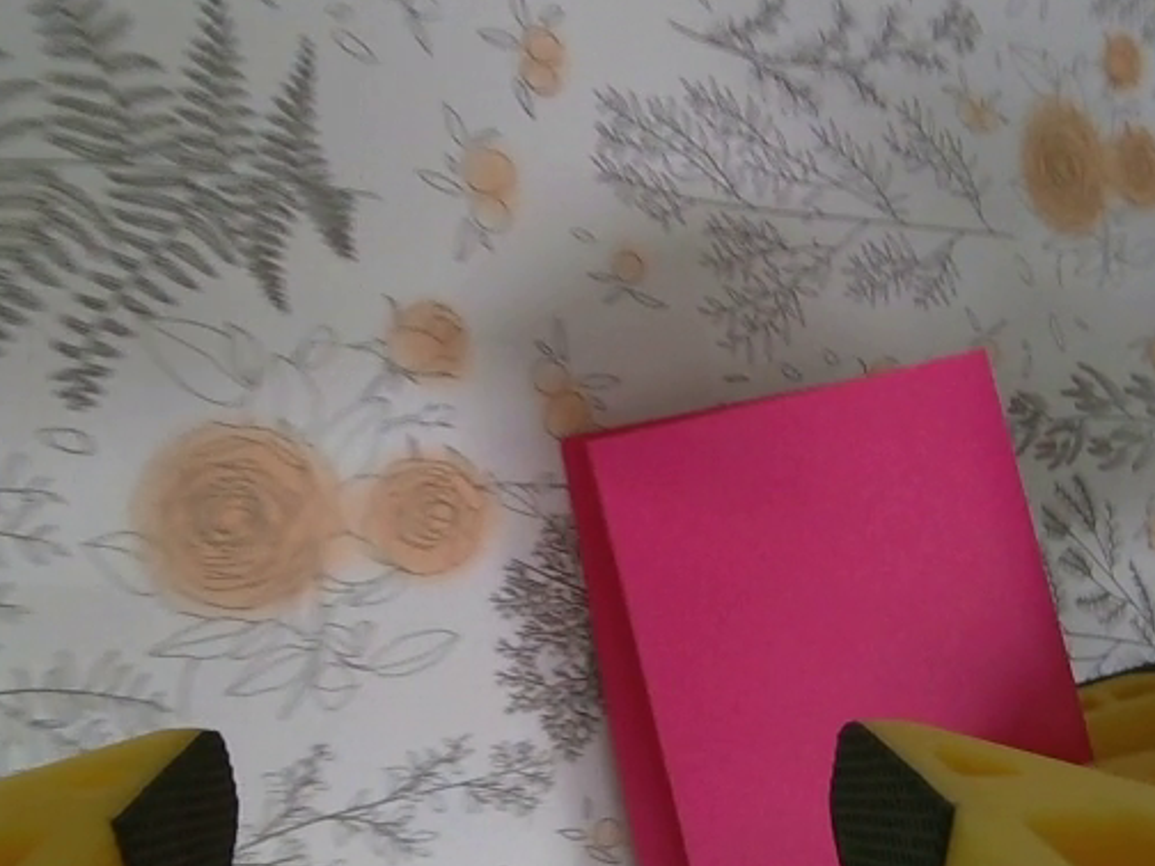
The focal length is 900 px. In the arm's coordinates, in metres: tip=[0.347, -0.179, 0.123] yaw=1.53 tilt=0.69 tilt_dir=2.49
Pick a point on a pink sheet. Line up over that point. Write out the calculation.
Pink sheet: at (814, 562)
Going straight down, the gripper lands at: (314, 648)
Offset right in the image ≈ 0.087 m
Offset up in the image ≈ 0.018 m
Image right, in the arm's axes = (cos(yaw), sin(yaw)) = (cos(1.53), sin(1.53)) = (0.041, 0.999)
Image up, in the arm's axes = (-sin(yaw), cos(yaw)) = (-0.999, 0.041)
Move = offset right × image right + offset up × image up = 0.087 × (0.041, 0.999) + 0.018 × (-0.999, 0.041) = (-0.014, 0.088) m
New position = tip + move = (0.347, -0.179) + (-0.014, 0.088) = (0.333, -0.091) m
Length of the move = √((-0.014)² + 0.088²) = 0.089 m
Lined up to begin with (within 0.02 m)? 0.089 ≥ 0.02, so no
